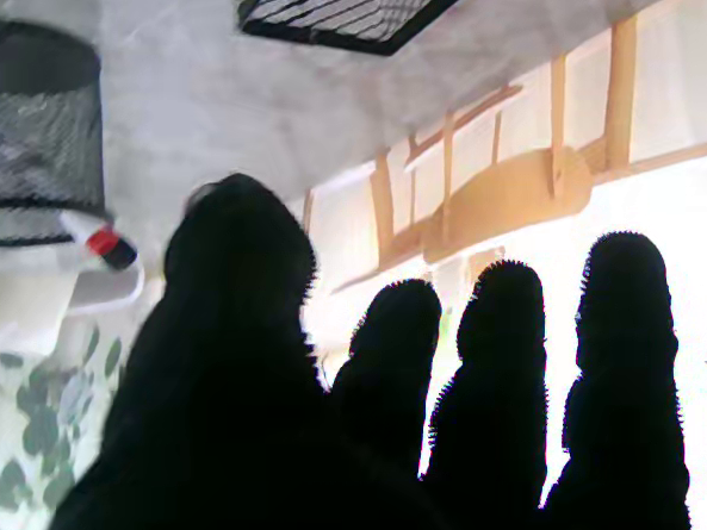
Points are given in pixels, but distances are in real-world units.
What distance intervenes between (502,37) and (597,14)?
0.061 metres

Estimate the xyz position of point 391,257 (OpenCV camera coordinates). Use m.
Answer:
(0.035, -0.007, 0.564)

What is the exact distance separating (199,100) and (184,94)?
0.050ft

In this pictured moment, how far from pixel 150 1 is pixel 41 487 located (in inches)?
35.62

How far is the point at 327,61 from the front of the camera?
0.417 meters

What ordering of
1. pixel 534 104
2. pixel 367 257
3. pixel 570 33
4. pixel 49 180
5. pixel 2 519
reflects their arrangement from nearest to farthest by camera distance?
1. pixel 49 180
2. pixel 570 33
3. pixel 534 104
4. pixel 367 257
5. pixel 2 519

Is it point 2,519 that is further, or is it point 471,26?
point 2,519

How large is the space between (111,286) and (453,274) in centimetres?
70.6

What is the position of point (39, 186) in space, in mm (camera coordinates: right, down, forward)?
(-153, -40, 360)

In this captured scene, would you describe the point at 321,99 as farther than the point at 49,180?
Yes

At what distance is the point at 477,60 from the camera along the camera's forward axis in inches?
16.71

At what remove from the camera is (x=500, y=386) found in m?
0.118

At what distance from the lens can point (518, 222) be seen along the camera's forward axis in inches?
16.63

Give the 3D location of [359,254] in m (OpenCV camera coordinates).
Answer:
(0.009, -0.011, 0.619)

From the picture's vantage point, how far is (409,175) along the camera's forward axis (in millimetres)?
570

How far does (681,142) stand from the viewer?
33.3 centimetres

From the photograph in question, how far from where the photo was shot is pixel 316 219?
2.306ft

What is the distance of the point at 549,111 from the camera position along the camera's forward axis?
1.391ft

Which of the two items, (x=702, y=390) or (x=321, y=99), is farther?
(x=321, y=99)

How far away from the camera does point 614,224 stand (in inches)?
14.06

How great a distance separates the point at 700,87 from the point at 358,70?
0.706 feet

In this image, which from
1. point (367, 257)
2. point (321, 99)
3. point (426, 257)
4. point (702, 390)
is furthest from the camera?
point (367, 257)

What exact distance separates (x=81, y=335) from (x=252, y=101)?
2.379 ft
